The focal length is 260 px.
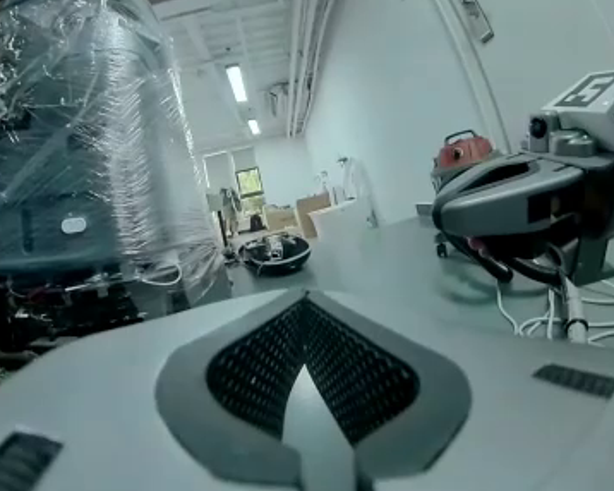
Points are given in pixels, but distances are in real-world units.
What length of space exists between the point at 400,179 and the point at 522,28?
5.421 ft

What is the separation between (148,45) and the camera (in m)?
0.483

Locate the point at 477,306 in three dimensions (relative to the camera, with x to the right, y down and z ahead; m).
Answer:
(0.434, 0.178, 0.622)

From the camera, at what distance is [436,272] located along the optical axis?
926 millimetres

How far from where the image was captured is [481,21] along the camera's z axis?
0.718 meters

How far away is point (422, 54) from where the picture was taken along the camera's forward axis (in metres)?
1.225

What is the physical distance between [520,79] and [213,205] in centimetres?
233.7

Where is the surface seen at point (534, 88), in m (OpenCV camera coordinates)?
(0.908, -0.540, 0.686)

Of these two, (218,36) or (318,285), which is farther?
(218,36)

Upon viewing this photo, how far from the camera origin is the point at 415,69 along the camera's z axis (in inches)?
53.75

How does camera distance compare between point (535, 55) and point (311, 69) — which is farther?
point (311, 69)

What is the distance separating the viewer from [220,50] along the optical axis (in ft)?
9.413

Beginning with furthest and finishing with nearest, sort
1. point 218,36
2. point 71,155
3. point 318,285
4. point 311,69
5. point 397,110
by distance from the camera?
point 311,69 > point 218,36 > point 397,110 > point 318,285 > point 71,155

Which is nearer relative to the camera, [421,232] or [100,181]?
[100,181]

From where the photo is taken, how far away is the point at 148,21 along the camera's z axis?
18.47 inches

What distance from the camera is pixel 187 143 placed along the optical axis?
29.43 inches

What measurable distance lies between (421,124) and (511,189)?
1.788 metres

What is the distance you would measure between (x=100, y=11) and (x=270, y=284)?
1.207 m

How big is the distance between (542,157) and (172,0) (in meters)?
2.889

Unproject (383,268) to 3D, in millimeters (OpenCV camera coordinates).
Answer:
(331, 109, 1140)

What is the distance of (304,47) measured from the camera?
2.698 m

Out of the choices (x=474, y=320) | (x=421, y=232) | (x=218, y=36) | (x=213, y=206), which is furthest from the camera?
(x=218, y=36)

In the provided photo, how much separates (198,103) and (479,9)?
4.830 metres
